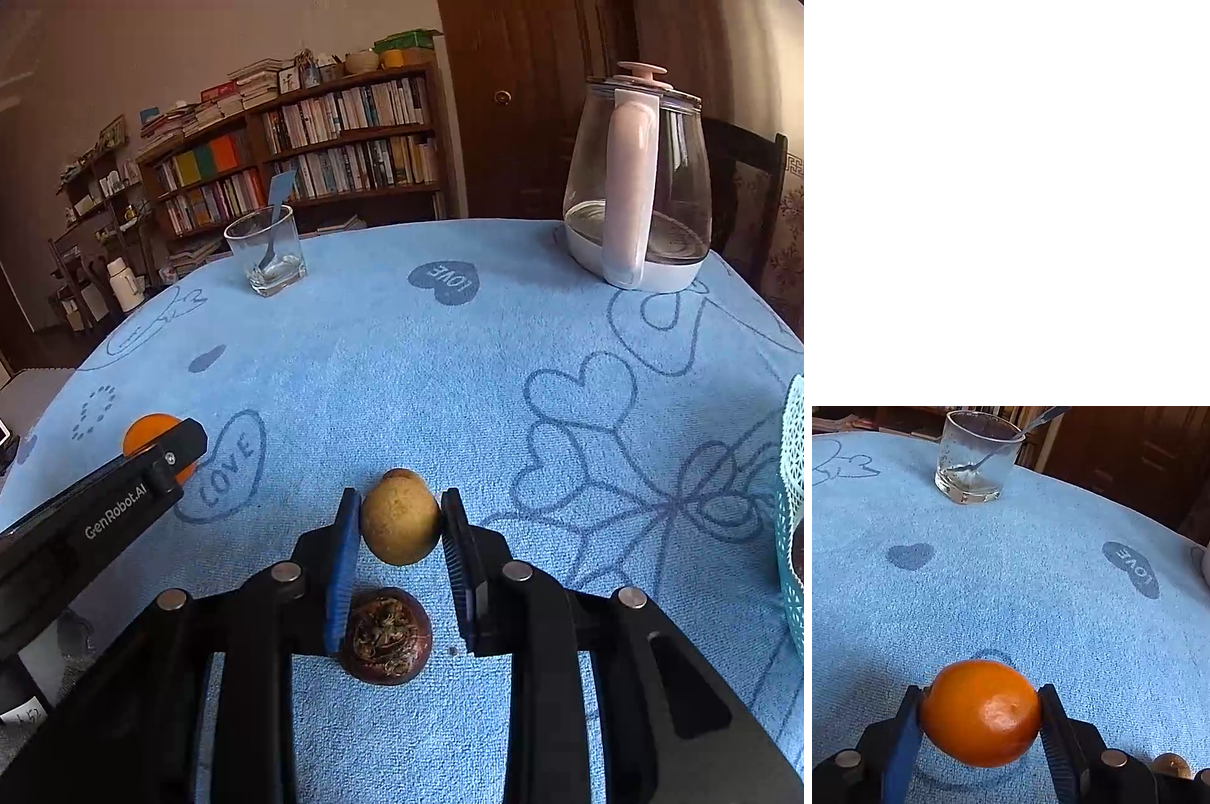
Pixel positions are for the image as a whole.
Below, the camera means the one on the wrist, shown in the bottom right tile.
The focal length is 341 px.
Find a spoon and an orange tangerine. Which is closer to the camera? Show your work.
Spoon: pixel (1047, 415), depth ≈ 23.6 cm
Orange tangerine: pixel (980, 712), depth ≈ 9.8 cm
Compare the depths: 9.8 < 23.6
Closer to the camera: orange tangerine
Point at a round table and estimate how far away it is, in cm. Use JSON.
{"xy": [819, 602], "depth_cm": 17.9}
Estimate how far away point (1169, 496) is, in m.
1.536
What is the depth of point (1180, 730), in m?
0.186
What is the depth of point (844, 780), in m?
0.067
